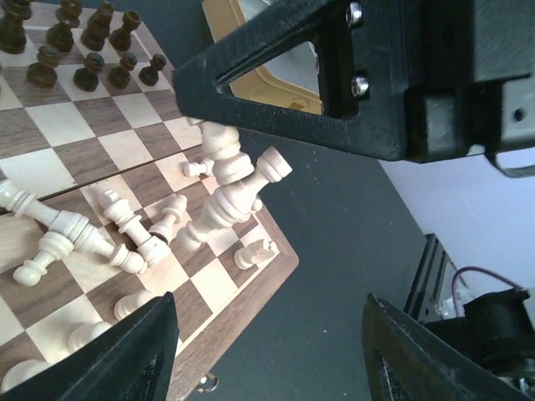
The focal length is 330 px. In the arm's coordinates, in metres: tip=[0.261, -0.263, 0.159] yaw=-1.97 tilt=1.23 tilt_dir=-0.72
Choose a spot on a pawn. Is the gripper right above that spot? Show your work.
Pawn: at (42, 74)
Going straight down, the gripper lands at: (112, 374)
Error right in the picture ≈ -0.100 m
Error up in the picture ≈ 0.157 m
Picture right, in the arm's axes = (cos(yaw), sin(yaw)) = (cos(-1.97), sin(-1.97)) = (-0.389, -0.921)
Picture up, in the arm's axes = (-sin(yaw), cos(yaw)) = (0.921, -0.389)
Move = error right · picture right + error up · picture up = -0.100 · (-0.389, -0.921) + 0.157 · (0.921, -0.389) = (0.183, 0.031) m
Target = tip + move = (0.261, -0.263) + (0.183, 0.031) = (0.444, -0.232) m
Length of the move = √(0.183² + 0.031²) = 0.186 m
Lined up (within 0.02 m)? 0.186 ≥ 0.02, so no
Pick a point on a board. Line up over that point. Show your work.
Board: at (132, 158)
Going straight down, the gripper lands at: (112, 374)
Error right in the picture ≈ -0.029 m, after correcting for the viewing angle (in raw pixels, the point is right of the landing spot)
Error up in the picture ≈ 0.136 m
Picture right, in the arm's axes = (cos(yaw), sin(yaw)) = (cos(-1.97), sin(-1.97)) = (-0.389, -0.921)
Picture up, in the arm's axes = (-sin(yaw), cos(yaw)) = (0.921, -0.389)
Move = error right · picture right + error up · picture up = -0.029 · (-0.389, -0.921) + 0.136 · (0.921, -0.389) = (0.137, -0.026) m
Target = tip + move = (0.261, -0.263) + (0.137, -0.026) = (0.398, -0.289) m
Length of the move = √(0.137² + (-0.026)²) = 0.139 m
Lined up to begin with (within 0.02 m)? 0.139 ≥ 0.02, so no
